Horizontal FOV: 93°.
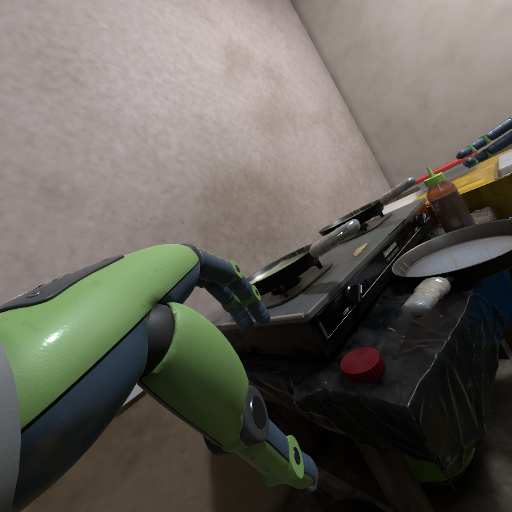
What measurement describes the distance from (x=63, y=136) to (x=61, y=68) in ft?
0.786

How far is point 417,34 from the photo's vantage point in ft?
4.393

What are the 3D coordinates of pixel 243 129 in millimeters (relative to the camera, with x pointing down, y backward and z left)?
(-569, -1093, 56)

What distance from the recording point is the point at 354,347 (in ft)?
1.397

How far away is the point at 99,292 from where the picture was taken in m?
0.065

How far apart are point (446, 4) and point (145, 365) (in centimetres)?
200.3

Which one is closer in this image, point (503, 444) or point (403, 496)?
point (403, 496)

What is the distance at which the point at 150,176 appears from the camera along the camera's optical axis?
796 millimetres

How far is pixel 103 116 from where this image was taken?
76.6 cm

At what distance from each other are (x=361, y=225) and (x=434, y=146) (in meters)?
1.165

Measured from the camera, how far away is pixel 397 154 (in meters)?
1.636

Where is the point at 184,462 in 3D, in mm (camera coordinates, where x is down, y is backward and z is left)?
(537, -632, 186)

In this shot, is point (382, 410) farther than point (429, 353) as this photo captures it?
No

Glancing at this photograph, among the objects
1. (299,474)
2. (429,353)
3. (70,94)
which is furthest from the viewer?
(70,94)

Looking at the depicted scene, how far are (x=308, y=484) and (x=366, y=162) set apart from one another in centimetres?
185.4

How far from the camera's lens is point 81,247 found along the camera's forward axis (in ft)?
2.097

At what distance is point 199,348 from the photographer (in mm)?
78

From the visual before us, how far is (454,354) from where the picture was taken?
32.3cm

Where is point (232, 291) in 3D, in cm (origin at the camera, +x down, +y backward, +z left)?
(2.8, -19.0, 1.8)

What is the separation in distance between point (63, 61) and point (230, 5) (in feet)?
3.394

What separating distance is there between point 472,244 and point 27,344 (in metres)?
0.730

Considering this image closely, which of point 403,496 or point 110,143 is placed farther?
point 110,143

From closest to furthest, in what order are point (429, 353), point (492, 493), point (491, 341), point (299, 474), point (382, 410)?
1. point (299, 474)
2. point (382, 410)
3. point (429, 353)
4. point (491, 341)
5. point (492, 493)
